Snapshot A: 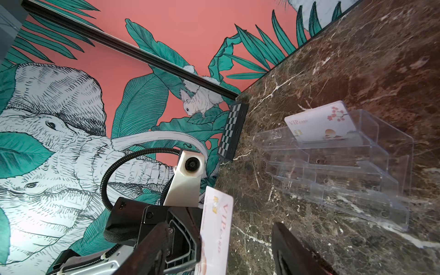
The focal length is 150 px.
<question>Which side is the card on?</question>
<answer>right</answer>
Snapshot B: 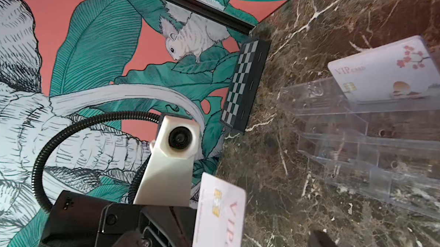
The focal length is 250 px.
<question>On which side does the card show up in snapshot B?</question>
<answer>right</answer>
